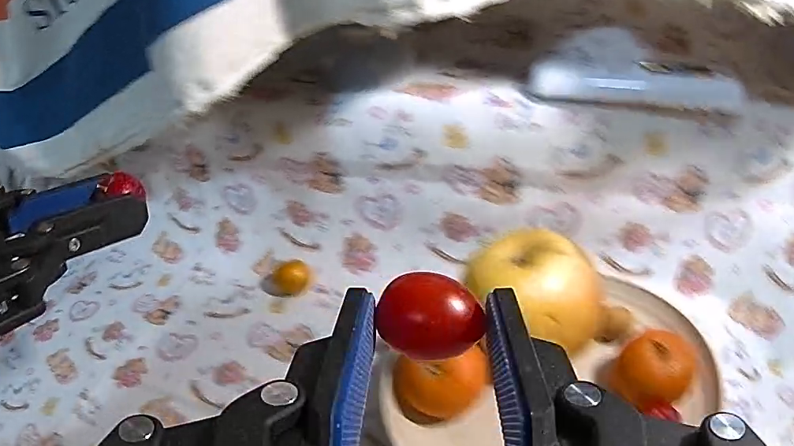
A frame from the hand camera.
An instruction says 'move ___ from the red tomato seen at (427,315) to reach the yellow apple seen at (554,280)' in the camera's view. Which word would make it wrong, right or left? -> left
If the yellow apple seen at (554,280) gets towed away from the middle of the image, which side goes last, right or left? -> left
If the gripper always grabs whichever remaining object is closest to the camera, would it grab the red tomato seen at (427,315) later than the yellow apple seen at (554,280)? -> no
